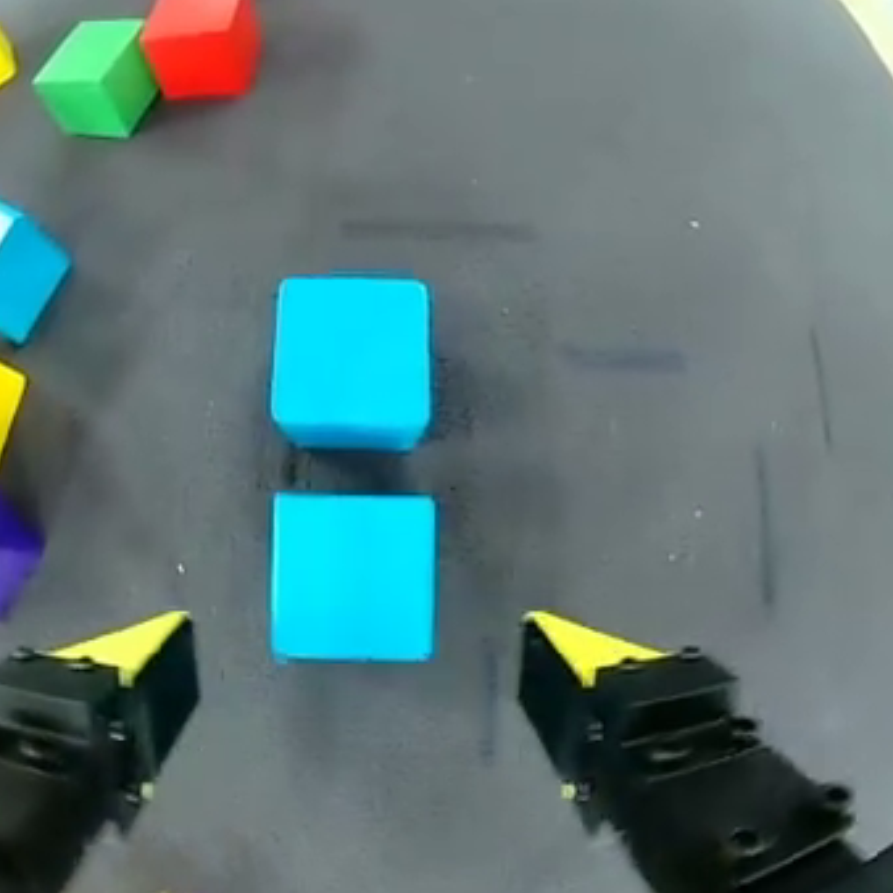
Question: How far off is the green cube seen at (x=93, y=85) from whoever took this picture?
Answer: ~129 mm

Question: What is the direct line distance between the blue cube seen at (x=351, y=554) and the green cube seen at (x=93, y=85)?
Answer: ~152 mm

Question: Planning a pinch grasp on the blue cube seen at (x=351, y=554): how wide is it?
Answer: ~30 mm

